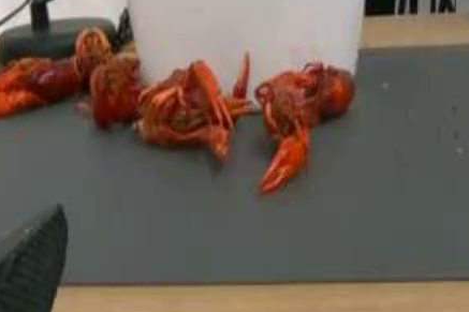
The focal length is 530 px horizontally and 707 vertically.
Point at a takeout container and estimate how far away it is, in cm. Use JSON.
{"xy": [278, 0], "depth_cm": 35.5}
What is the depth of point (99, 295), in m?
0.207
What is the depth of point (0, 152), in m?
0.352
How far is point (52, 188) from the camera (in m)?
0.296
